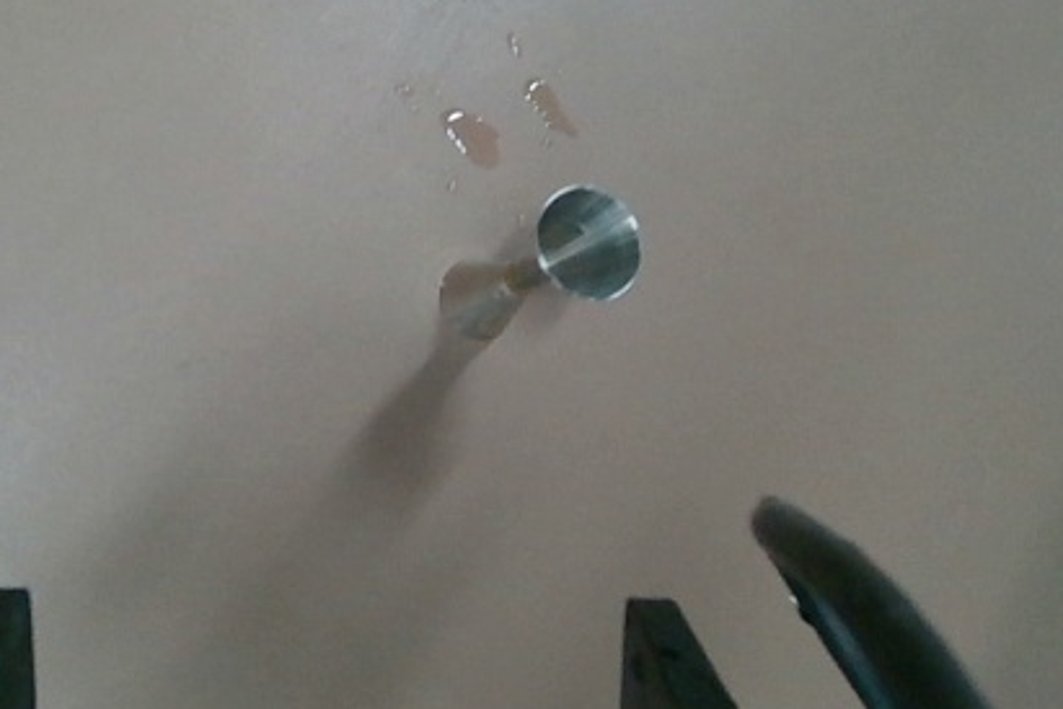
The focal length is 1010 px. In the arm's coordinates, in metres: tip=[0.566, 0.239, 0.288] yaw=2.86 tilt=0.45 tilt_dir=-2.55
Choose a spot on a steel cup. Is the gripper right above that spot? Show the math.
Steel cup: pixel (565, 260)
Where the gripper would land: (174, 572)
Gap right in the picture: about 0.151 m
Gap up in the picture: about 0.126 m
Picture right, in the arm's axes = (cos(yaw), sin(yaw)) = (cos(2.86), sin(2.86)) = (-0.961, 0.278)
Picture up, in the arm's axes = (-sin(yaw), cos(yaw)) = (-0.278, -0.961)
Move = gap right * picture right + gap up * picture up = 0.151 * (-0.961, 0.278) + 0.126 * (-0.278, -0.961) = (-0.180, -0.079) m
Goal = tip + move = (0.566, 0.239) + (-0.180, -0.079) = (0.386, 0.160) m
Distance to move = sqrt((-0.180)^2 + (-0.079)^2) = 0.197 m
Lined up (within 0.02 m)? 0.197 >= 0.02, so no
